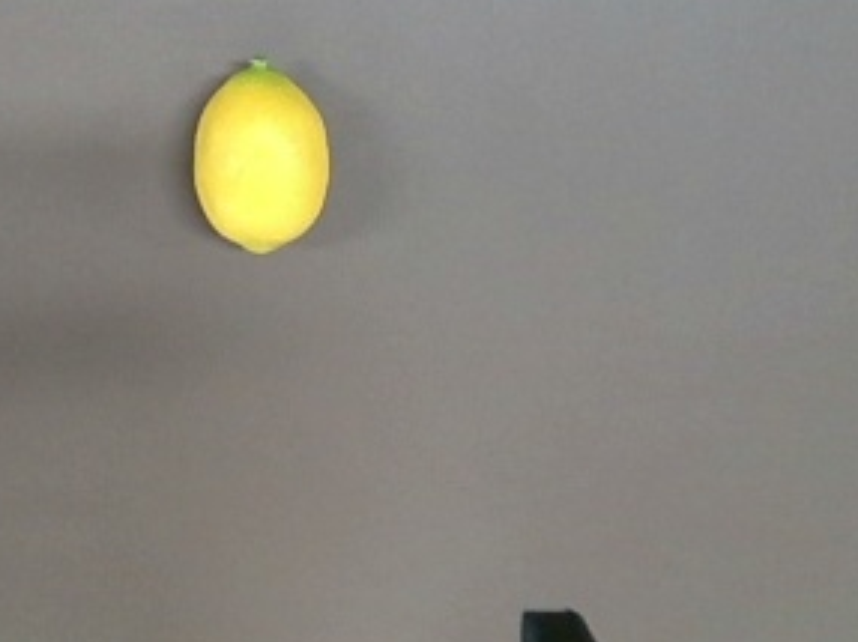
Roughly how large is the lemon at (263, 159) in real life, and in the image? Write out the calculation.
Physical size ≈ 8.7 cm
Endpoints: (263, 61), (263, 252)
Apparent size = 252 - 61 = 191 px
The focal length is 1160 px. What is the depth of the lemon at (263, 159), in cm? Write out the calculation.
Depth = focal length · physical size / apparent size = 1160 · 8.7 / 191 = 52.8 cm
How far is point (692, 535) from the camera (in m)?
0.601
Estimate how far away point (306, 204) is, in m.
0.521
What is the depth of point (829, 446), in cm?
58.9
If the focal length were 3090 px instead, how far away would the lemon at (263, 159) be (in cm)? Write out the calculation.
Depth = focal length · physical size / apparent size = 3090 · 8.7 / 191 = 140.7 cm
